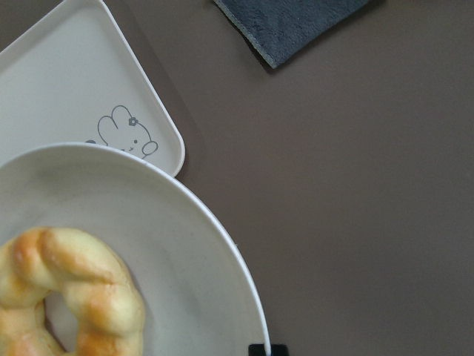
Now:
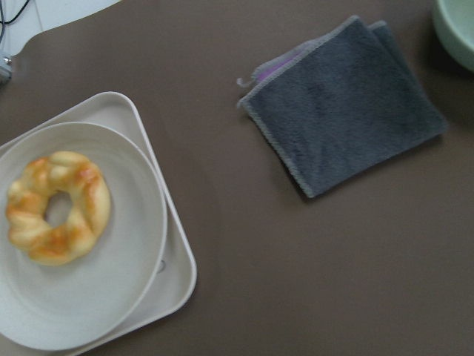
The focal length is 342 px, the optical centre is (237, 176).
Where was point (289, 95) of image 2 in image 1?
out of view
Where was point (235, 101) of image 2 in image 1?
out of view
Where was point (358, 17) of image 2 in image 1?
out of view
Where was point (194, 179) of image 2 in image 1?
[171, 66]
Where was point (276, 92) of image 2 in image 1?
out of view
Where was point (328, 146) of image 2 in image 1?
[284, 17]
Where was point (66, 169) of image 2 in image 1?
moved
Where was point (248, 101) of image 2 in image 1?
out of view
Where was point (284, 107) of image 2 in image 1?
out of view
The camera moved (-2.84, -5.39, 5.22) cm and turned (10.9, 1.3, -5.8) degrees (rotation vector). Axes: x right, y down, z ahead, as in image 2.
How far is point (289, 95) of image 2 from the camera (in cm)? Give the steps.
Match in image 1: out of view, so can't triangulate
Estimated depth ≈ 30.0 cm
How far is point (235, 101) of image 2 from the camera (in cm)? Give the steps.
Match in image 1: out of view, so can't triangulate
Estimated depth ≈ 32.0 cm
